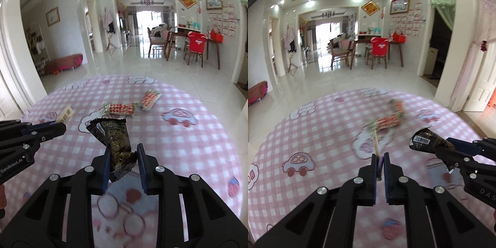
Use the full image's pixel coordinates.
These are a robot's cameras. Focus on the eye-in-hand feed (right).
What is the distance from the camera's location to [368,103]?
28.2 centimetres

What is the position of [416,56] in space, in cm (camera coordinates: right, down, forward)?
(100.8, -157.7, 223.5)

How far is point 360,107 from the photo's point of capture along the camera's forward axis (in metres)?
0.269

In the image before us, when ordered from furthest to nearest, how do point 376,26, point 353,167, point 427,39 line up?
point 376,26 → point 427,39 → point 353,167

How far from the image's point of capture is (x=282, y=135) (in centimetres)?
19.9

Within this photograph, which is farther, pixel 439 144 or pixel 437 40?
pixel 437 40

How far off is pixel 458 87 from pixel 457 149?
1.593m

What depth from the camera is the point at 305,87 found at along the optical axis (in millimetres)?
1921

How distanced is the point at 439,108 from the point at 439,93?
5.379 feet

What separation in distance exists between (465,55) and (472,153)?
1.602 meters

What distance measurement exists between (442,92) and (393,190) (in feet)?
6.175

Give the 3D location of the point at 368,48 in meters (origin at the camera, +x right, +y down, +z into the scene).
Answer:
(-0.126, -2.168, 2.873)

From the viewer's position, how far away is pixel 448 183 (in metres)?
0.139

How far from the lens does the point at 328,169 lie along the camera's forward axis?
15.9cm

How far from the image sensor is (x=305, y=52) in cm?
333.7

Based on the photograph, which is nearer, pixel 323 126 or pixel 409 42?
pixel 323 126

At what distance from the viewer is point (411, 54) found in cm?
235.3
